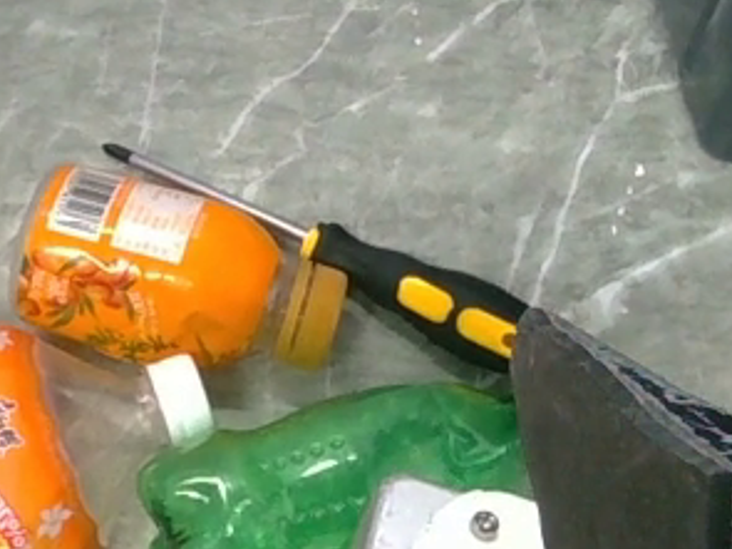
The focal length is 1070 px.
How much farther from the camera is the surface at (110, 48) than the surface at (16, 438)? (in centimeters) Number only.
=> 13.4
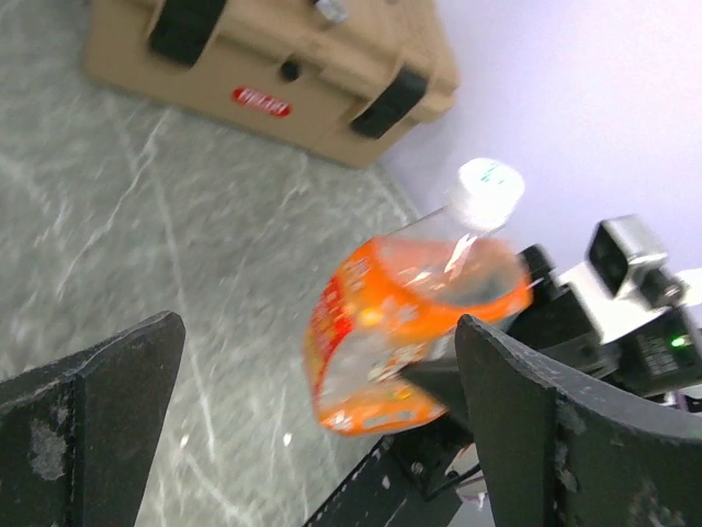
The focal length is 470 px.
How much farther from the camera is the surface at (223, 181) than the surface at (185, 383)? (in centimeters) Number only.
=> 13.8
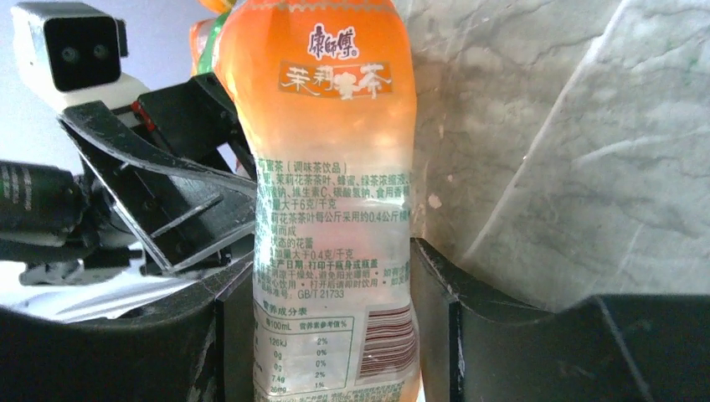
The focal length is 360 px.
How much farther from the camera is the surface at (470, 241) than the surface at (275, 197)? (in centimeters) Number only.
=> 3.2
